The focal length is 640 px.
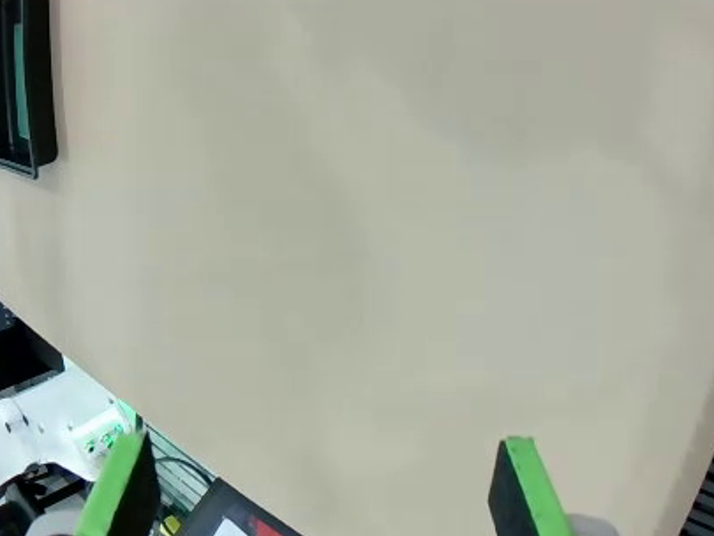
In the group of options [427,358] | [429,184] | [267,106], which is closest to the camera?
[429,184]

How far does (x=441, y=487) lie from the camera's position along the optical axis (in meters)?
0.346

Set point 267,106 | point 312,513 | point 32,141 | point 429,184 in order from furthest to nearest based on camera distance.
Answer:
point 32,141
point 312,513
point 267,106
point 429,184

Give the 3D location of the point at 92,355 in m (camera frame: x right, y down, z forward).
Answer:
(-0.271, 0.090, 0.606)

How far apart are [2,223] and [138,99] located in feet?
1.263

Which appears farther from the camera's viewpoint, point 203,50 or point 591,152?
point 203,50

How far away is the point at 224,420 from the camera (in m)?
0.473

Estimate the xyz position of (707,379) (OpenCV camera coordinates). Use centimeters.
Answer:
(14.7, 4.6, 23.3)

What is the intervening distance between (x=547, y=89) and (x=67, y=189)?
18.08 inches

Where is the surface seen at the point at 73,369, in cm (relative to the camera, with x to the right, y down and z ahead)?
(-44.4, 16.0, 91.5)

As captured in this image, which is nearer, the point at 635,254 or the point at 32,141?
the point at 635,254

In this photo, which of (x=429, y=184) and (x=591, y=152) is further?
(x=429, y=184)

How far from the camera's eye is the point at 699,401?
238mm

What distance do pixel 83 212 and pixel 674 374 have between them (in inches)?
19.20

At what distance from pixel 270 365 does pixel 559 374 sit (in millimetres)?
204

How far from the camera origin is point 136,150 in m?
0.451

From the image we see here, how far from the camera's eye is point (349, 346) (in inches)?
14.27

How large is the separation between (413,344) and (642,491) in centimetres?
14.0

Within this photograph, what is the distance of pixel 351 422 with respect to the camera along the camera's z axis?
37.9cm

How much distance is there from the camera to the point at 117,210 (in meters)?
0.492

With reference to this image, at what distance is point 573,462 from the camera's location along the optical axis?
0.286 metres

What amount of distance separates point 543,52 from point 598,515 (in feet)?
0.716

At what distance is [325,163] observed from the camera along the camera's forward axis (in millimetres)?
336
